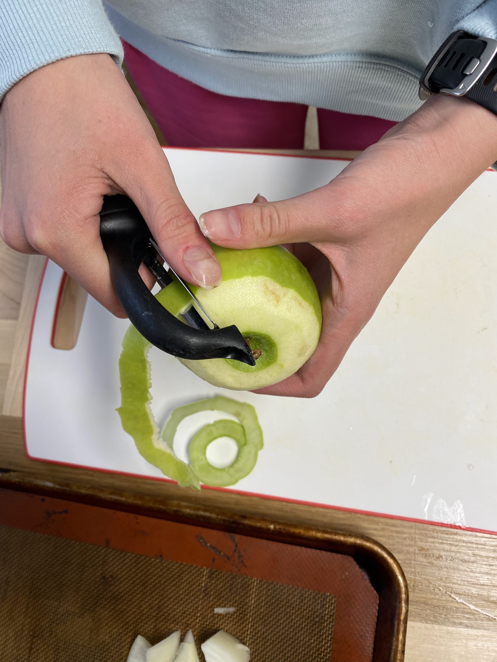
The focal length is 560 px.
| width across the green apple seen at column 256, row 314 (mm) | 79 |
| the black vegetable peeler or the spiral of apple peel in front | black vegetable peeler |
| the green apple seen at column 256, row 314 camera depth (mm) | 276 |
